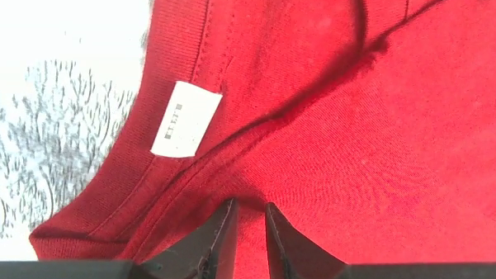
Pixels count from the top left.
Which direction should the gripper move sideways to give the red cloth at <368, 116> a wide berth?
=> left
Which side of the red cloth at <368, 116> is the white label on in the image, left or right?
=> left
